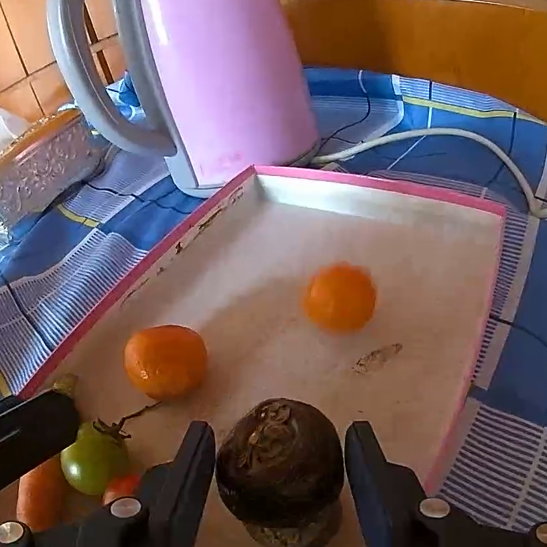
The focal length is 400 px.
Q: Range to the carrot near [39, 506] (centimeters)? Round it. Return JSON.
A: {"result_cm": 14}
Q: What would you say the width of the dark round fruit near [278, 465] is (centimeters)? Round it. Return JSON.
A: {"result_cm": 3}
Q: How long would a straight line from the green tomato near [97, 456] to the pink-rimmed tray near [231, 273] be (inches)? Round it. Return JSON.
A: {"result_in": 6}
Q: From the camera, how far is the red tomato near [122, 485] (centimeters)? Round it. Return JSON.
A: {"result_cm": 14}
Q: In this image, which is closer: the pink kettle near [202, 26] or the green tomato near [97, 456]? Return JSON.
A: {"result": "green tomato"}
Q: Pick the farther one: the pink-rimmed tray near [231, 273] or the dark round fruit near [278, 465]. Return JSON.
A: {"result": "pink-rimmed tray"}
